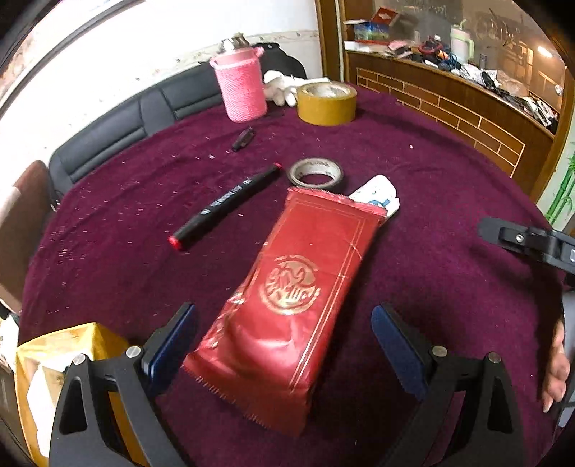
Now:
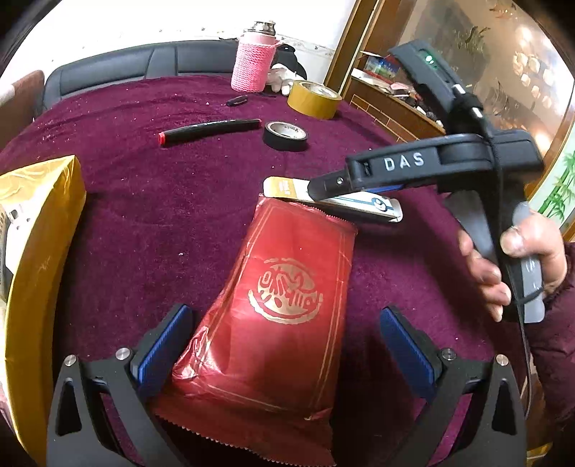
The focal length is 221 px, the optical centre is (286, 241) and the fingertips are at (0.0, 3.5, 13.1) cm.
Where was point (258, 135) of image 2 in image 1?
[283, 186]
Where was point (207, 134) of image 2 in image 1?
[224, 213]
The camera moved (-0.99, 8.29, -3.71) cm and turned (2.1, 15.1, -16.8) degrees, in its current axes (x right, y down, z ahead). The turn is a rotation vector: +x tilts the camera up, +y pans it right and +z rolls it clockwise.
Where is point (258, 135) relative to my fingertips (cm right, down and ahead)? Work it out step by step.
Match in image 1: (283, 186)
Lens distortion: too large to triangulate
Depth ≈ 26.5 cm
Right of the camera ≈ -3.6 cm
Down from the camera ≈ -14.0 cm
From the fingertips = (right, down, depth) - fingertips = (-3.6, -14.0, 26.5) - (0.0, 3.5, 13.1) = (-3.6, -17.5, 13.4) cm
Between the fingers? no
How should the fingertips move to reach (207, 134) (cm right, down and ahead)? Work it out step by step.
Match in image 1: (224, 213)
Lens distortion: too large to triangulate
Depth ≈ 23.0 cm
Right of the camera ≈ -9.5 cm
Down from the camera ≈ -12.8 cm
From the fingertips = (right, down, depth) - fingertips = (-9.5, -12.8, 23.0) - (0.0, 3.5, 13.1) = (-9.5, -16.3, 9.9) cm
Between the fingers? no
